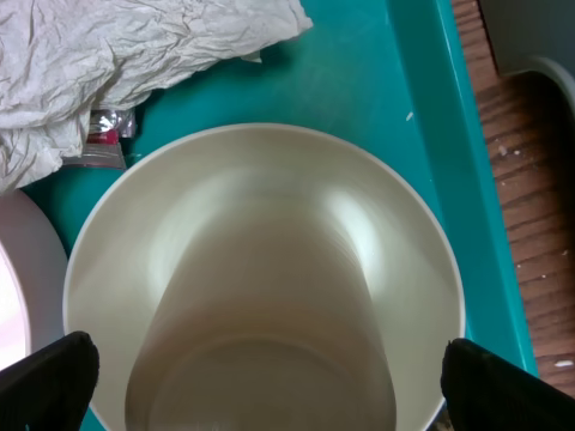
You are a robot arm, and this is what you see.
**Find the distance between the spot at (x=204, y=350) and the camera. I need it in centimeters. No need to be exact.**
about 7 cm

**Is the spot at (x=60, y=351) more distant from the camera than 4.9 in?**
nope

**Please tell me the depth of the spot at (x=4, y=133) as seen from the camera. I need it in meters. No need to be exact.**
about 0.12 m

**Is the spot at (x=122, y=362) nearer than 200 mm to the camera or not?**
yep

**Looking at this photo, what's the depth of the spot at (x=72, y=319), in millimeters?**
about 113 mm

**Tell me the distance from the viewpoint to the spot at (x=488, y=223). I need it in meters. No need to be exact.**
about 0.14 m

